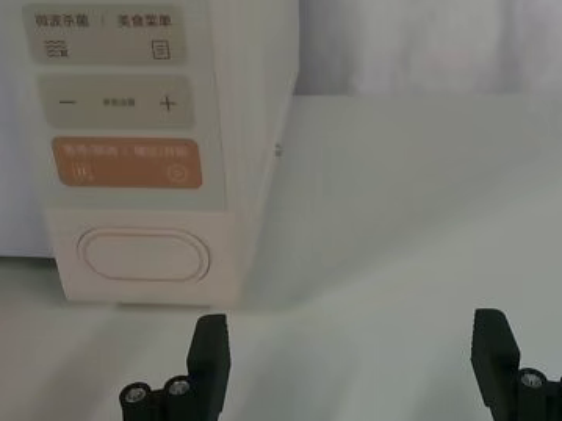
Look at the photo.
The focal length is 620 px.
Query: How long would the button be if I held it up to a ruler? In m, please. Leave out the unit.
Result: 0.057
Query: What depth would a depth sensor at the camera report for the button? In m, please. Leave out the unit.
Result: 0.266
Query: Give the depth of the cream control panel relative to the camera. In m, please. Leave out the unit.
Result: 0.221
